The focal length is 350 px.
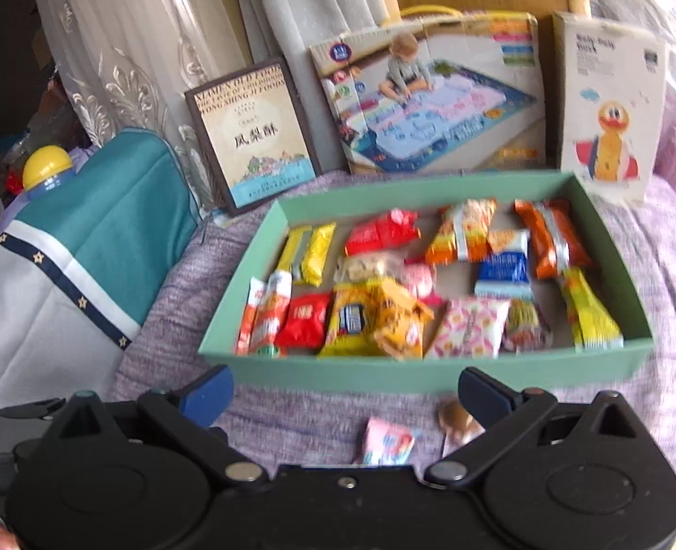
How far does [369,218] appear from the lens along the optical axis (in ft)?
1.42

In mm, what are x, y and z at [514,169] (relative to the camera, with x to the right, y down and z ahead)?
(264, -161, 459)

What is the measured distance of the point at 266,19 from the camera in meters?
0.44

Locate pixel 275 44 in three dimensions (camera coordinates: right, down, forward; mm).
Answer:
(-102, -373, 471)

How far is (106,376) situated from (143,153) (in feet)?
1.17

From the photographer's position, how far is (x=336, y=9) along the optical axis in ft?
1.27

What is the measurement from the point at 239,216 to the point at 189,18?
36.0 cm

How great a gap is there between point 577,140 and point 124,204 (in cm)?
63.6

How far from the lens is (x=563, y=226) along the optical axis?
12.44 inches

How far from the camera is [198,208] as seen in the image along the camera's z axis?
0.61 meters

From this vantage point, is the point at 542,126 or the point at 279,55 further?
the point at 279,55

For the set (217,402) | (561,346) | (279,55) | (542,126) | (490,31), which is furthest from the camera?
(279,55)

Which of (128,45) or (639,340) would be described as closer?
(639,340)

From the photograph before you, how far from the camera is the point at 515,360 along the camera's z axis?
0.21m

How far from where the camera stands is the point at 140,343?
1.299ft

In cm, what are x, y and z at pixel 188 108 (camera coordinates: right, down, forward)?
(-24.5, -27.4, 48.8)

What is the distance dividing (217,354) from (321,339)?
0.10 metres

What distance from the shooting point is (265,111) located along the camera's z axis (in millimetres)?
497

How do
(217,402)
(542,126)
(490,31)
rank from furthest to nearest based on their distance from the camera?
(542,126) → (490,31) → (217,402)

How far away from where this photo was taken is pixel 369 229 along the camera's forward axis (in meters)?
0.38

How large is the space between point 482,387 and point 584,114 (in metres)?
0.40

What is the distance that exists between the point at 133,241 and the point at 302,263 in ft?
0.95

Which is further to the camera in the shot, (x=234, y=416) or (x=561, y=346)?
(x=234, y=416)
